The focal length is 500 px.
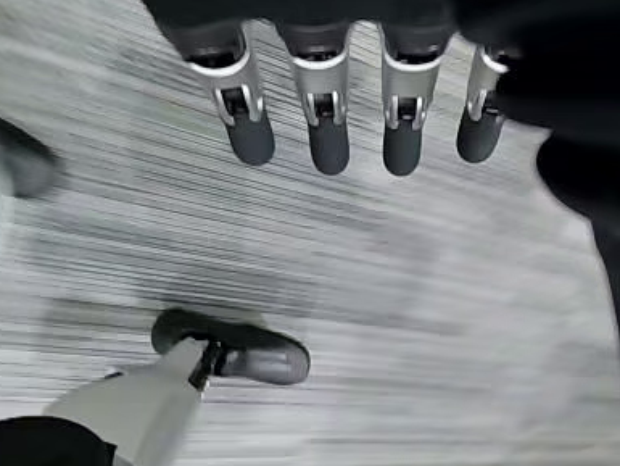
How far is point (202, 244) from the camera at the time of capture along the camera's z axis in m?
0.646

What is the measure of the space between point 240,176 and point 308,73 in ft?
1.582

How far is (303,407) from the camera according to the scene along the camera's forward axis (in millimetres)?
761

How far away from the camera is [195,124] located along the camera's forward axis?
1.978ft

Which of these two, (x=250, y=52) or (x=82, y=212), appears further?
(x=82, y=212)

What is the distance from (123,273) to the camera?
2.100 feet

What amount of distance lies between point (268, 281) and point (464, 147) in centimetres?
52.0

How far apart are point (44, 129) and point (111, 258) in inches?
5.86

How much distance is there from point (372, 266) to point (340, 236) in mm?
69

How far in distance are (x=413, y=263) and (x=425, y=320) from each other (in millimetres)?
102

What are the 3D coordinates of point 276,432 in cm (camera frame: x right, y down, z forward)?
(-5.0, 30.4, 76.5)

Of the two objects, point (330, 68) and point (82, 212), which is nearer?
point (330, 68)

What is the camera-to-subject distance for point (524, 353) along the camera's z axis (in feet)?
2.722

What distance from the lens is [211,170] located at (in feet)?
2.036

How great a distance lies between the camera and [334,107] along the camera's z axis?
0.174m

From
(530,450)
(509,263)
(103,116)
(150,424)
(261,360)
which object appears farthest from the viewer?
(530,450)

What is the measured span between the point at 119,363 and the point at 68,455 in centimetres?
38.3

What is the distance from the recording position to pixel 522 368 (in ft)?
2.757

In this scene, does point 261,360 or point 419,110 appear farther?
point 261,360

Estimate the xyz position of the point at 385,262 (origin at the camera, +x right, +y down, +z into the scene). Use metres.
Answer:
(0.108, 0.041, 0.710)

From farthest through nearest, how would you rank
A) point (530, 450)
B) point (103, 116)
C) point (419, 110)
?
point (530, 450), point (103, 116), point (419, 110)

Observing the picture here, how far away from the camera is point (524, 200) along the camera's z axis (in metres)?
0.727

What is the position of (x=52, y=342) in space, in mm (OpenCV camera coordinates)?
(-297, 132, 650)
